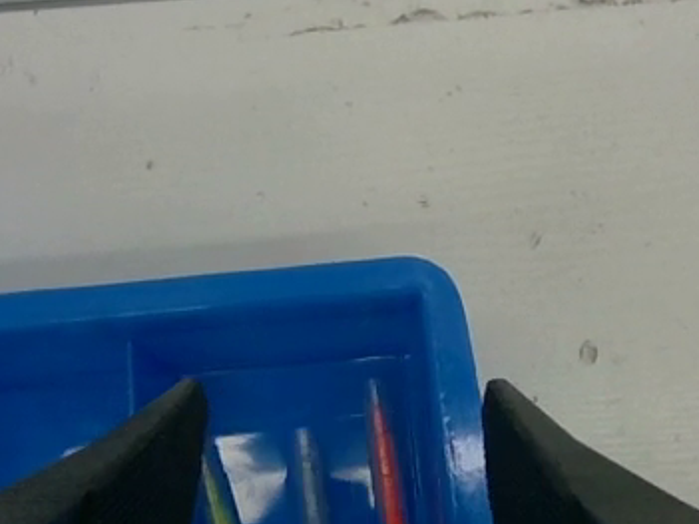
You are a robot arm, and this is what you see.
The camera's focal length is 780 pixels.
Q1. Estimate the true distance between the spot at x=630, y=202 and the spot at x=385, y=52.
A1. 11.3 cm

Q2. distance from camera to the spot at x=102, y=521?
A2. 9.0 cm

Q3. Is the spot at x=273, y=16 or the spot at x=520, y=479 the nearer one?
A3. the spot at x=520, y=479

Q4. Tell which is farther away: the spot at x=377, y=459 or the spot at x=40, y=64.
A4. the spot at x=40, y=64

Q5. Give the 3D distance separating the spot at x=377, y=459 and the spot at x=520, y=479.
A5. 15.1 cm

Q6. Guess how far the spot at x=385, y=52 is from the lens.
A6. 31.5 cm

